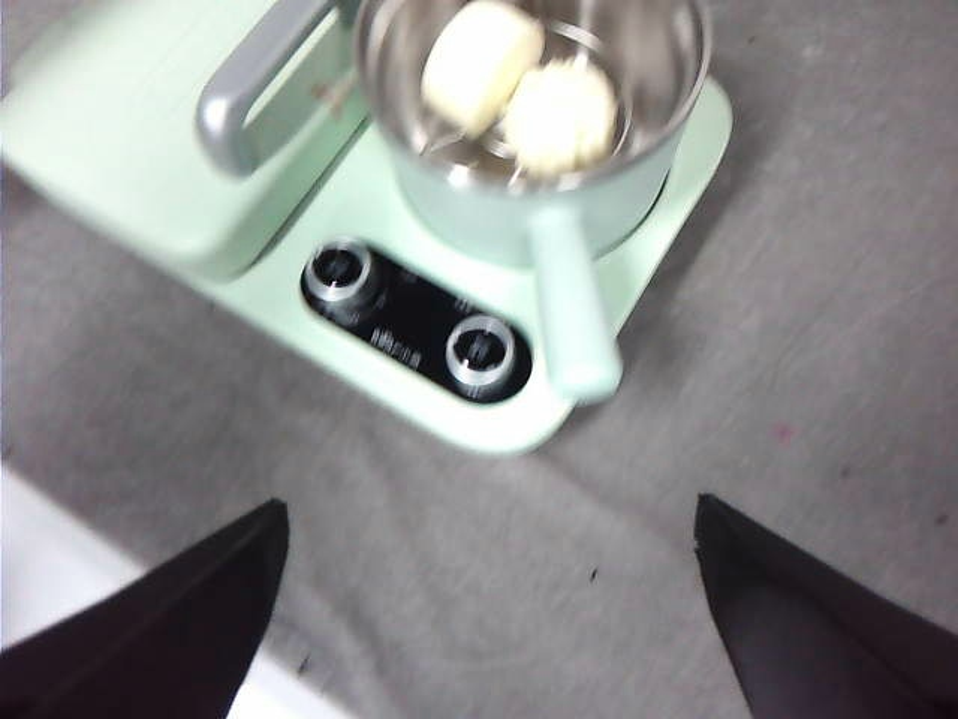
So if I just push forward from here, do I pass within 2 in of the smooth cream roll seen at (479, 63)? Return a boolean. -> false
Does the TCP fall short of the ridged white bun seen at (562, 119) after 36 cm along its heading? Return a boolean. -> false
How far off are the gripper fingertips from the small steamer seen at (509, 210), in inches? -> 7.6 in
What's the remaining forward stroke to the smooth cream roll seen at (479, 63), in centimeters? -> 23.4 cm
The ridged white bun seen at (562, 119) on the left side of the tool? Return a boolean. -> false
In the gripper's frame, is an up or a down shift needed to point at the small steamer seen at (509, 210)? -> up
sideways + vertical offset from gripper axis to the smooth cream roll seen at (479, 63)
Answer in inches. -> left: 0.2 in, up: 3.4 in
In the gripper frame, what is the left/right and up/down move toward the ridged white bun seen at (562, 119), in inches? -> right: 1.3 in, up: 2.4 in
